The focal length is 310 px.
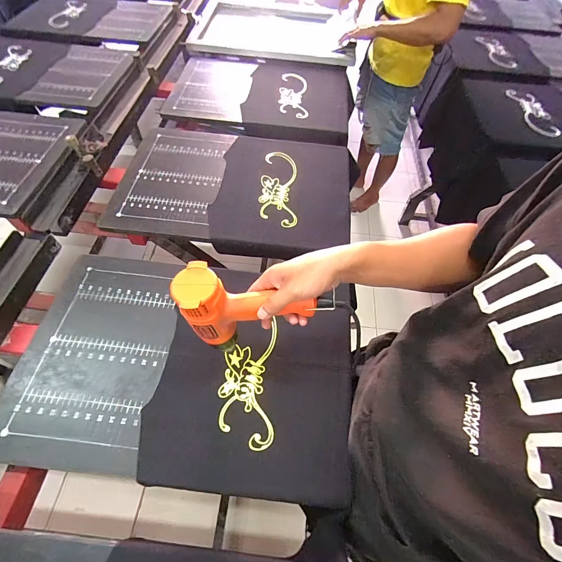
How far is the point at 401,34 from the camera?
1.115 metres

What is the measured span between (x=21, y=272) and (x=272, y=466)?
660 mm

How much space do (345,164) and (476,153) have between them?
82.3cm

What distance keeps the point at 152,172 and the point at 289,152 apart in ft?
1.335

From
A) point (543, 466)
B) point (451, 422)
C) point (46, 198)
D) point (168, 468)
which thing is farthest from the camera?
point (46, 198)

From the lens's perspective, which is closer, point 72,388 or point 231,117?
point 72,388

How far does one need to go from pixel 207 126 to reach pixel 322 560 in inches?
43.53

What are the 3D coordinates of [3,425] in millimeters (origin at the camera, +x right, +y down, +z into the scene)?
(-457, 237, 515)

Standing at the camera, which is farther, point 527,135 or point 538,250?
point 527,135

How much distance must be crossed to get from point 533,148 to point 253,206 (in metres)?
1.316

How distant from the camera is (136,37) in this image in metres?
1.363

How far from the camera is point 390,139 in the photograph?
64.77 inches

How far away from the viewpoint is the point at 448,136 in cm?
140.7

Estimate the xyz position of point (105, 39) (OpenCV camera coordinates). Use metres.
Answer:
(-0.762, -1.052, 1.362)

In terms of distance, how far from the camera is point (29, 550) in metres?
0.428

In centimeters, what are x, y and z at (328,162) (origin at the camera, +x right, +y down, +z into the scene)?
(15.1, -37.4, 99.2)

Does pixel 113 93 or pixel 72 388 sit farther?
pixel 113 93

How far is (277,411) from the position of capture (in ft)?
1.790

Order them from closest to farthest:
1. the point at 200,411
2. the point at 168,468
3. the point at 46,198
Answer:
the point at 168,468, the point at 200,411, the point at 46,198

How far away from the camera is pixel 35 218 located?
2.507 ft

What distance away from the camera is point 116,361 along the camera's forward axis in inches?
22.64

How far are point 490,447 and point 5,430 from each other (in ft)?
2.223

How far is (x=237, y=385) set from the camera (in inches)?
22.04
